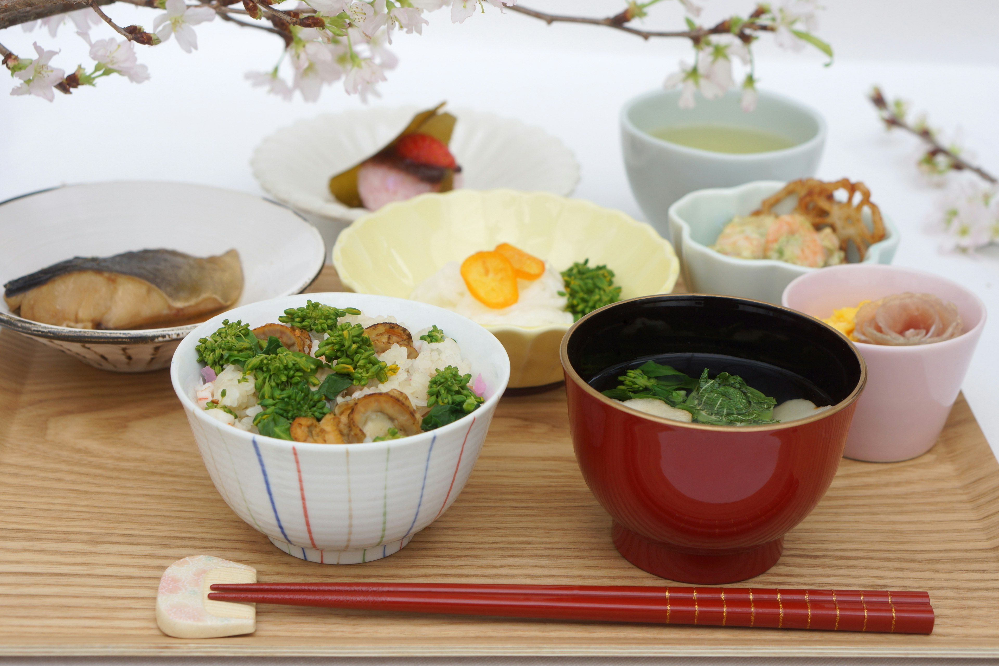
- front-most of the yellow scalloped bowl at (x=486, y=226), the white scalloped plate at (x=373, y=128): the yellow scalloped bowl
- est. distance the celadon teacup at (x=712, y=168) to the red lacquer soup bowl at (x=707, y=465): 25.0 cm
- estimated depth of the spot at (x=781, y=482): 40.9 cm
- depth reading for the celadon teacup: 62.4 cm
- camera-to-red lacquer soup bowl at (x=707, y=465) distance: 40.5 cm
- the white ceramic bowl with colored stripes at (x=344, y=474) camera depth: 40.6 cm
